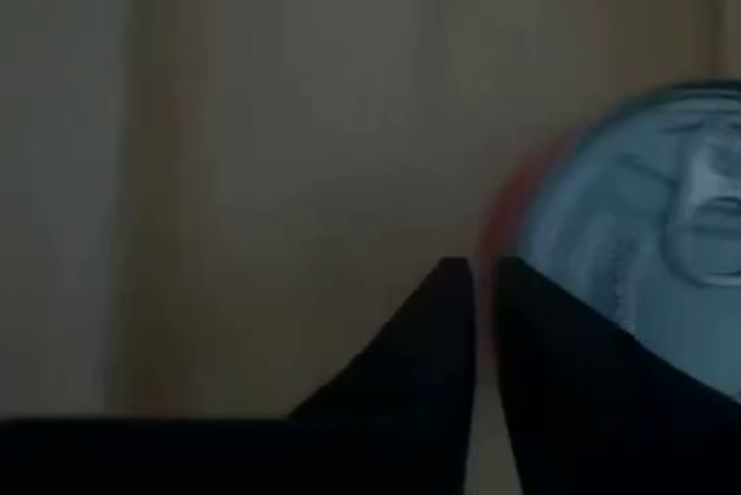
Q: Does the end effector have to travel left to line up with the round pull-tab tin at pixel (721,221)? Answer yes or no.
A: no
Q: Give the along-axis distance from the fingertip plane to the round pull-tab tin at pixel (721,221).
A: The round pull-tab tin at pixel (721,221) is 13mm ahead.
